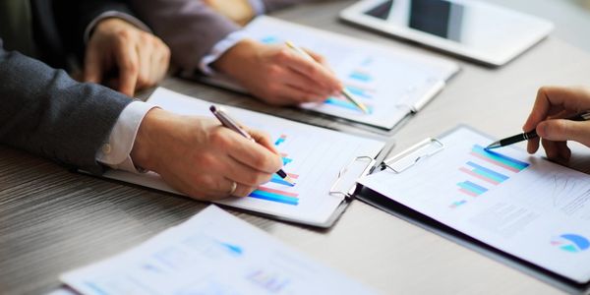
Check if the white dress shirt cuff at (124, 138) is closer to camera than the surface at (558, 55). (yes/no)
Yes
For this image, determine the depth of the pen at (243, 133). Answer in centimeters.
111.2 cm
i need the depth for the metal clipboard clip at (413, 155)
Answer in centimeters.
119.2 cm
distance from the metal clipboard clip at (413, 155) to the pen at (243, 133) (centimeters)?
20.2 cm
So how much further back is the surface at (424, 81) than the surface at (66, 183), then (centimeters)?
22.6 cm
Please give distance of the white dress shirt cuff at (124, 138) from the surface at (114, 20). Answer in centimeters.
31.5 cm
